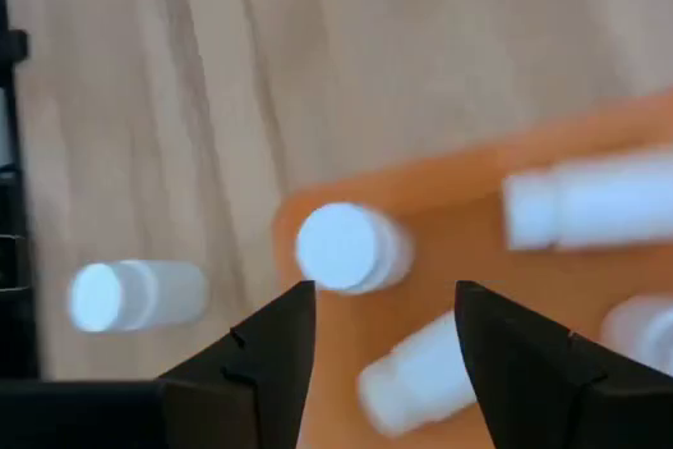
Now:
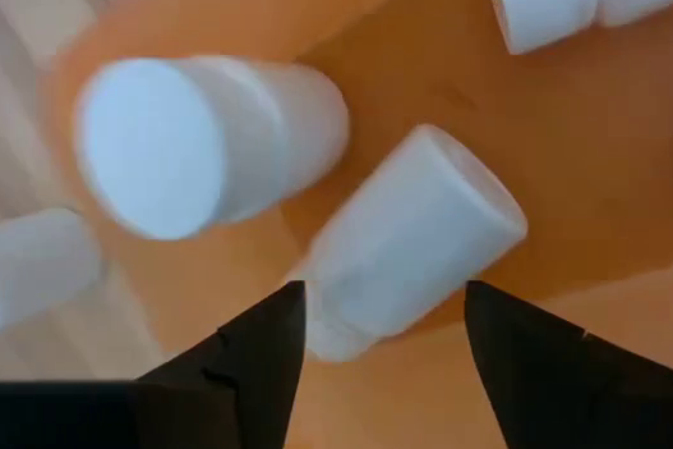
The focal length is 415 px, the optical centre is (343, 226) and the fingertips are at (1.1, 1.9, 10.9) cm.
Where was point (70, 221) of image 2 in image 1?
[197, 274]
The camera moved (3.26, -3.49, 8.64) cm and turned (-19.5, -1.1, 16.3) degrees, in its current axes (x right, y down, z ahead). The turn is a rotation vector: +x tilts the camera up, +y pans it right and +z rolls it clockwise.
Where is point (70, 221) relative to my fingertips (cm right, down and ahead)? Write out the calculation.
Match in image 1: (197, 274)
Lens distortion: small
With the camera's turn undone = (197, 274) rotated by (19.5, 1.1, -16.3) degrees = (205, 172)
Parallax in x = 205 − 70 = 135 px
Pixels from centre = 205 − 343 = -138 px
Depth = (focal length × move right − pixels from centre × move ahead) ÷ parallax = (415 × 3.26 − (-138) × 8.64) ÷ 135 = (1352.9 − (-1192.32)) ÷ 135 = 2545.22 ÷ 135 = 18.9 cm
Right of the camera = (x − centre x) × depth ÷ focal length = (70 − 343) × 18.9 ÷ 415 = -12.4 cm
Down from the camera = (y − centre y) × depth ÷ focal length = (221 − 226) × 18.9 ÷ 415 = -0.2 cm
From the fingertips = (right, down, depth) − fingertips = (-12.4, -0.2, 18.9) − (1.1, 1.9, 10.9) = (-13.5, -2.1, 8.0) cm
Between the fingers? no
